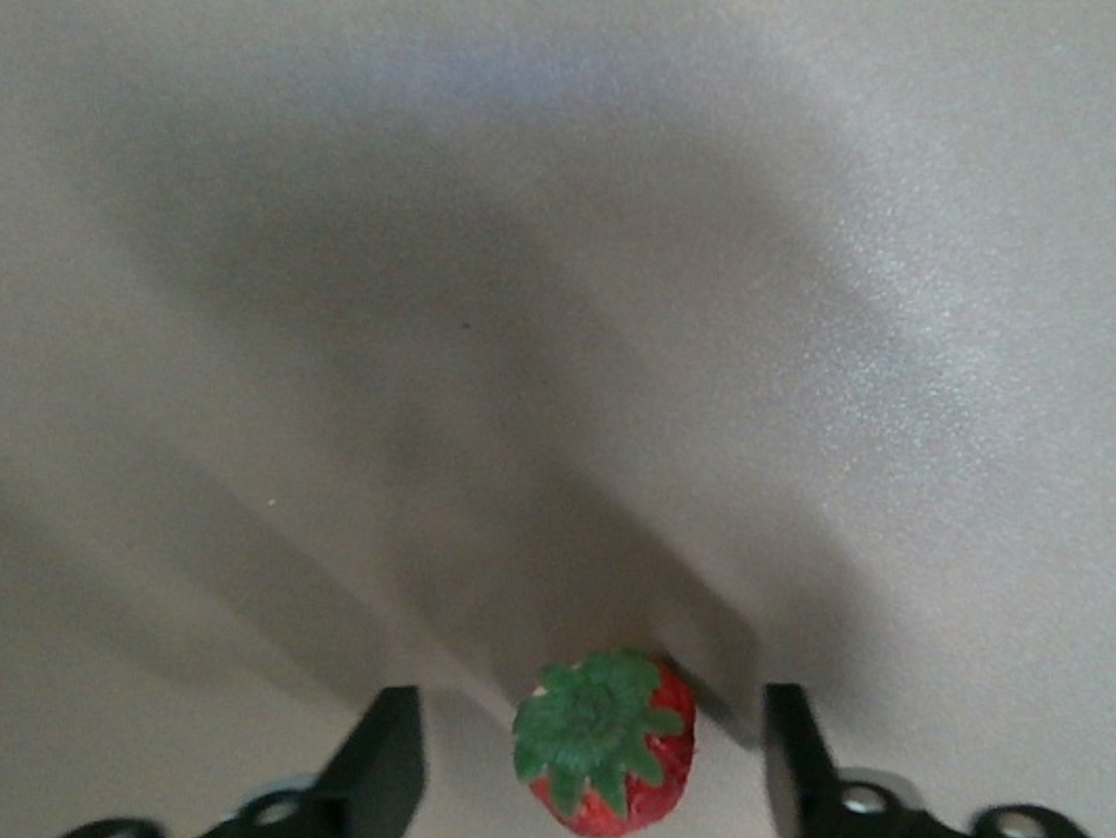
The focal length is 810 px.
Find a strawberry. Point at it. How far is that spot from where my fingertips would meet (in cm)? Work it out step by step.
Where the fingertips would meet: at (593, 726), depth ≈ 16.4 cm
Strawberry: at (602, 732), depth ≈ 13.3 cm
Forward = object depth - fingertip depth = 13.3 - 16.4 = -3.1 cm
Right of the fingertips ≈ 0.4 cm
Down from the fingertips ≈ -1.0 cm
Straight-line distance = √(forward² + right² + down²) = √((-3.1)² + 0.4² + (-1.0)²) = 3.3 cm
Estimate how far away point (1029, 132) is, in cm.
12.8
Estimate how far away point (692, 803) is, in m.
0.161
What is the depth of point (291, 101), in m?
0.132
